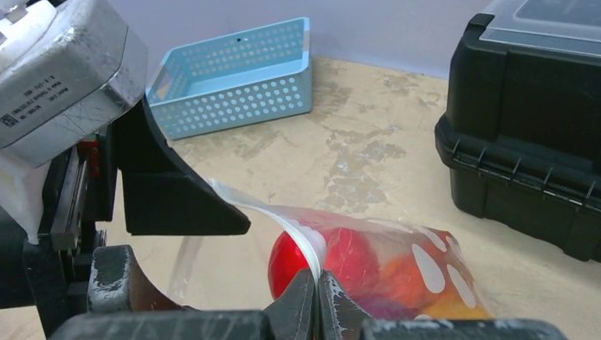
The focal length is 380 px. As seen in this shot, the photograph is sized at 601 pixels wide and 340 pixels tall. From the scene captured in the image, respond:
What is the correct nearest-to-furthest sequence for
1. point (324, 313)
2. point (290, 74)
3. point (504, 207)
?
point (324, 313), point (504, 207), point (290, 74)

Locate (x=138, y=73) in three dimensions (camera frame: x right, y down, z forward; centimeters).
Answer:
(-4.9, -2.9, 11.7)

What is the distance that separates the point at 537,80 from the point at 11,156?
30.8cm

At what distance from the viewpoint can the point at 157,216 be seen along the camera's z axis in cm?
23.5

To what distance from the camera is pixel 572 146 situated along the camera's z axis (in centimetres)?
27.6

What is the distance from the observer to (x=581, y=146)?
0.272 m

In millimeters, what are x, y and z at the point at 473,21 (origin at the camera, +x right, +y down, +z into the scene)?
(146, -126, 310)

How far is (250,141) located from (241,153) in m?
0.030

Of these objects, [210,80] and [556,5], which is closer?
[556,5]

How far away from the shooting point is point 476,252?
0.386 metres

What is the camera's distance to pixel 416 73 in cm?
64.5

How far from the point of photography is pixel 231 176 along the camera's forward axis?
23.04 inches

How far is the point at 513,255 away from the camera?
1.219 ft

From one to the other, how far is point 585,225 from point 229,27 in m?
0.893

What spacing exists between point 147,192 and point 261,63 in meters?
0.618

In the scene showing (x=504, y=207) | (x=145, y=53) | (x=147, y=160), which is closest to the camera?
(x=145, y=53)

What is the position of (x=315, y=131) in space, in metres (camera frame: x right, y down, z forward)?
(0.025, -0.062, 0.606)

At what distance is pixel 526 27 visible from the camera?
0.287 metres

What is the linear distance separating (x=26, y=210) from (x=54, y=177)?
1.9 cm

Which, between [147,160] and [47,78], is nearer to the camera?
[47,78]

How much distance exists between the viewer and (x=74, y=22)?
10.0 cm

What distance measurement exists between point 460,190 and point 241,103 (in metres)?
0.380

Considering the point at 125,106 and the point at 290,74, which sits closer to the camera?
the point at 125,106
